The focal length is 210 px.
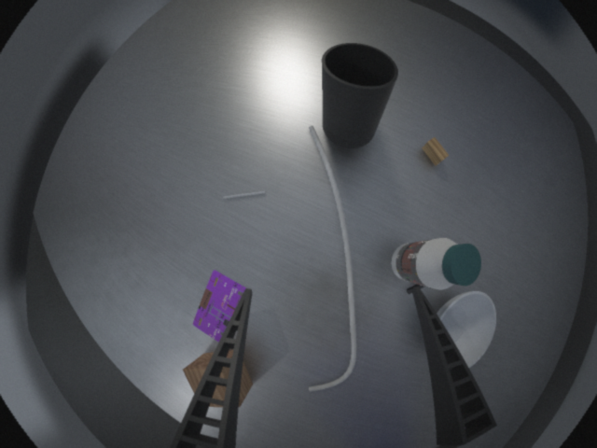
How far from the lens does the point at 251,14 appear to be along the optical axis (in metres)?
0.326

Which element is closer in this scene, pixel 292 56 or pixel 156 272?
pixel 156 272

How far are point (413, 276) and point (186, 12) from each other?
901 mm

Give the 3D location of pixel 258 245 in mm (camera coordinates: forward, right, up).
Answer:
(244, -46, -24)

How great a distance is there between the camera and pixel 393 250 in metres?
0.228

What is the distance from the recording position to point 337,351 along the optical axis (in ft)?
0.712

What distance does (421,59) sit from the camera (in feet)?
0.868

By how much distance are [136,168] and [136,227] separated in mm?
104

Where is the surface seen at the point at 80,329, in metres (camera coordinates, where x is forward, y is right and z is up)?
(1.190, -2.288, -1.112)

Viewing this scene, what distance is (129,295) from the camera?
25.3 centimetres

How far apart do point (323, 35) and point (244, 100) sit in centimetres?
21.3

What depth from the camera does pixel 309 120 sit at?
0.261 meters

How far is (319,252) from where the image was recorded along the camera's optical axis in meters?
0.236

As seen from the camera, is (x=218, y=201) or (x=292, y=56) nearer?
(x=218, y=201)

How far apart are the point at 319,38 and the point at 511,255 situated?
487mm

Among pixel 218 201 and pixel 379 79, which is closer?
pixel 379 79

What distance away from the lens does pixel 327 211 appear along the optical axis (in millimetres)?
242
